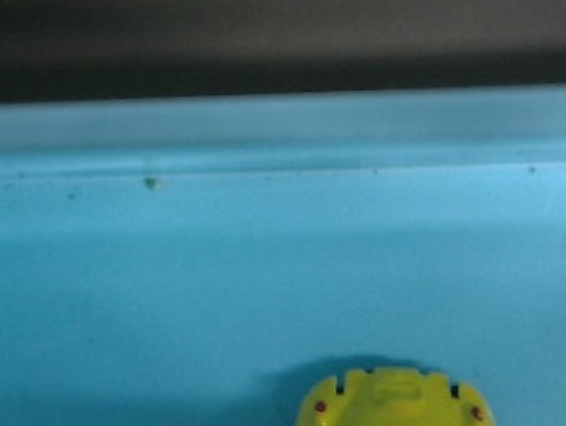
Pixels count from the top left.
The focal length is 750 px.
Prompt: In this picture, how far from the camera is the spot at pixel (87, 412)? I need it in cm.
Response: 18.2

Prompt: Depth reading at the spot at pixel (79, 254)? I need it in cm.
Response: 17.8

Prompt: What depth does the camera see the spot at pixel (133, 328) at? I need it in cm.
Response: 17.9

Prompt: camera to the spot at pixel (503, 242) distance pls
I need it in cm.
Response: 16.9

